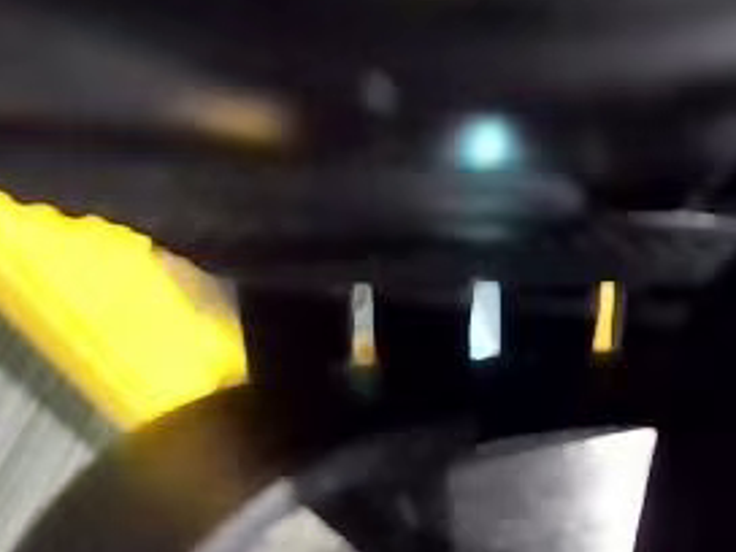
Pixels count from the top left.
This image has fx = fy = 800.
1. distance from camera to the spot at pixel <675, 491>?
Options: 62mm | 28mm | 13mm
62mm
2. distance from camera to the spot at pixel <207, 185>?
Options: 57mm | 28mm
57mm
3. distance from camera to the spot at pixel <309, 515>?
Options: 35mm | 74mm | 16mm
74mm
